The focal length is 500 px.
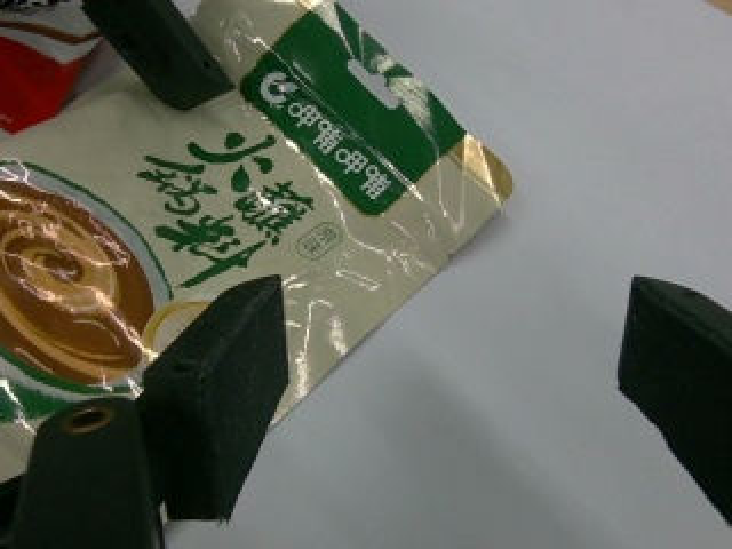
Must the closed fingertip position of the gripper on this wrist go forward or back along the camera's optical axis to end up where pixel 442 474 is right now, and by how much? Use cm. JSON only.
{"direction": "forward", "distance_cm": 2.4}

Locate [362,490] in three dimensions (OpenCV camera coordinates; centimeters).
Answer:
(-0.1, 5.7, 13.1)

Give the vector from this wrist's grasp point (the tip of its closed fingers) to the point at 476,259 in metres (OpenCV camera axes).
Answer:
(0.021, -0.012, 0.063)

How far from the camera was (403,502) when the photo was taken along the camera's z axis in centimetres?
13.0

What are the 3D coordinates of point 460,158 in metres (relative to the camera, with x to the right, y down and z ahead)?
(0.034, -0.041, 0.174)

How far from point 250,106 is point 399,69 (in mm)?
55

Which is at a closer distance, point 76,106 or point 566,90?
point 76,106

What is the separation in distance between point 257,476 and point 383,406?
0.038m

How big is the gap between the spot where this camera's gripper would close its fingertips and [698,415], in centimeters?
5.3

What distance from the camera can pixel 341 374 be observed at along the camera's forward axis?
148mm

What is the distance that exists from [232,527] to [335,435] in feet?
0.108

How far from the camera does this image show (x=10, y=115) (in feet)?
0.546

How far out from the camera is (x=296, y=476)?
13.1 centimetres

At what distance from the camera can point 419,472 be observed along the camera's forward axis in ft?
0.441

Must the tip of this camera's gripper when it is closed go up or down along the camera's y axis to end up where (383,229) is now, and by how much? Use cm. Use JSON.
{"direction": "up", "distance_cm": 2.2}

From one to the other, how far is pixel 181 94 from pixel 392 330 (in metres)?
0.101

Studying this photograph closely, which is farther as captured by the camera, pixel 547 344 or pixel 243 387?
pixel 547 344

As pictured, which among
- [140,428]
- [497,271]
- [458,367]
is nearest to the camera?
[140,428]

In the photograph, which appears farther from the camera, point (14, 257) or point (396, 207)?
point (396, 207)

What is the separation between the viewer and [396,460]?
0.136 meters

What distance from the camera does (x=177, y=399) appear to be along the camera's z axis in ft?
0.213

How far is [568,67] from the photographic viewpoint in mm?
244

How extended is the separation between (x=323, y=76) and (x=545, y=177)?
97 millimetres

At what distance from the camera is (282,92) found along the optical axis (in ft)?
0.599

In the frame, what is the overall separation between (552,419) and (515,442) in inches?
0.57

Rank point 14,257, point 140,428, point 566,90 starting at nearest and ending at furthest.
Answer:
point 140,428
point 14,257
point 566,90

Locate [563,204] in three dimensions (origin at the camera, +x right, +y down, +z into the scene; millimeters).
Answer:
(80, -28, 193)
